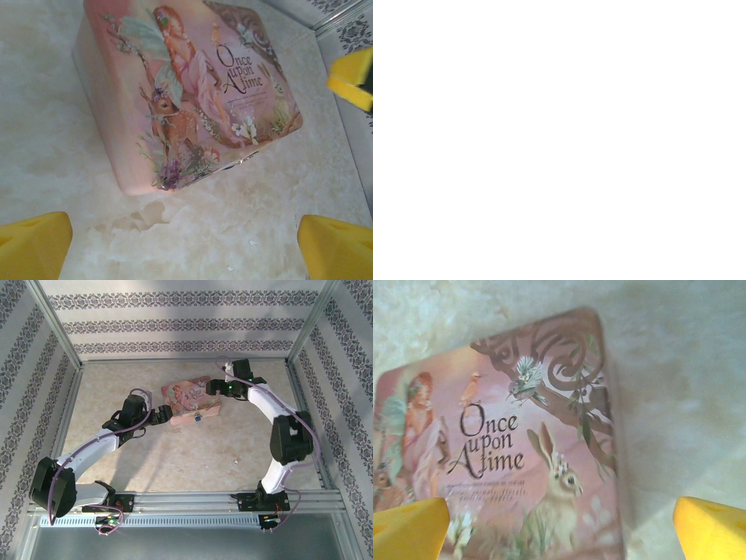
Question: Measure the straight-line distance from the tin at (186, 93) to the spot at pixel (107, 255). A rough figure will do.
Answer: 17 cm.

Question: the spot at pixel (226, 229) further from lens than the spot at pixel (165, 272)
Answer: Yes.

Question: Does the tin at (186, 93) lie farther from the camera than the spot at pixel (348, 107)?
Answer: No.

Question: What's the z-distance of the spot at pixel (107, 255) from the camera? A rough figure will do.
Answer: 21 cm.

Question: whether the spot at pixel (249, 104) is farther from the viewer than the spot at pixel (199, 146)
Answer: Yes.

Question: Please estimate how far the spot at pixel (226, 229) lies from the spot at pixel (249, 104). A rough figure will do.
Answer: 16 cm.

Question: The spot at pixel (199, 146) is how far from the spot at pixel (189, 30)? A rough figure will do.
Answer: 12 cm.

Question: How far does the camera sit from the spot at pixel (189, 30)? A rough figure will do.
Answer: 23 cm.

